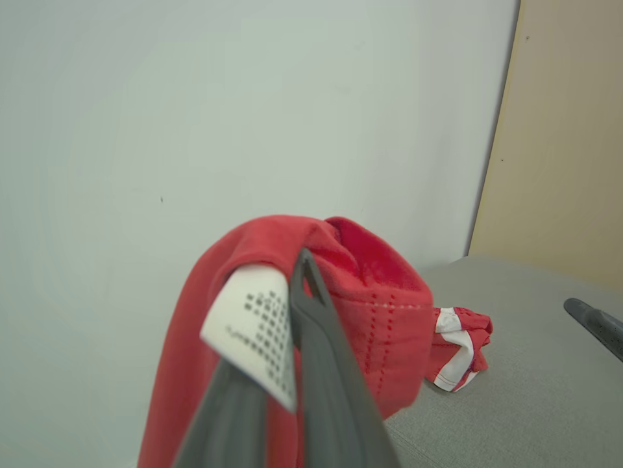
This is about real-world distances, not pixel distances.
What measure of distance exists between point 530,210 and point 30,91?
162.4 centimetres

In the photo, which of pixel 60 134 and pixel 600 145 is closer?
pixel 60 134

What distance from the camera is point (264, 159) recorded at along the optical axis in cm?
63.0

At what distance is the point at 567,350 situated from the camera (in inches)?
25.98

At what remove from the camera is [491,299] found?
0.839m

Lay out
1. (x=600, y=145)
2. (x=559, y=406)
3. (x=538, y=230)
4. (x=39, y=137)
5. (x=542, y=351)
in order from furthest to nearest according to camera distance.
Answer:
1. (x=538, y=230)
2. (x=600, y=145)
3. (x=542, y=351)
4. (x=559, y=406)
5. (x=39, y=137)

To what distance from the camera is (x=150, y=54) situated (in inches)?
16.97

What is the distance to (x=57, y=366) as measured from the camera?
0.442 m

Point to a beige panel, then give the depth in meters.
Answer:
(594, 142), 1.193 meters

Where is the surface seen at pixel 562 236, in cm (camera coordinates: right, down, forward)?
(99.2, 0.9, 131.7)

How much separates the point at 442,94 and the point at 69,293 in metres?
1.160

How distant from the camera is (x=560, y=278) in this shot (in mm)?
1055

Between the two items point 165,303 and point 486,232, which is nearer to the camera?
point 165,303

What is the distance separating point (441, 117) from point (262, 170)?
770mm

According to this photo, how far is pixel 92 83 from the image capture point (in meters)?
0.390

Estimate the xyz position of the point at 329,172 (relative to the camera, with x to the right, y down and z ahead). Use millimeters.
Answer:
(43, -149, 779)

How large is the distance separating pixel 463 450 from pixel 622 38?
137.0 cm

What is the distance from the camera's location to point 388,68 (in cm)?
83.4
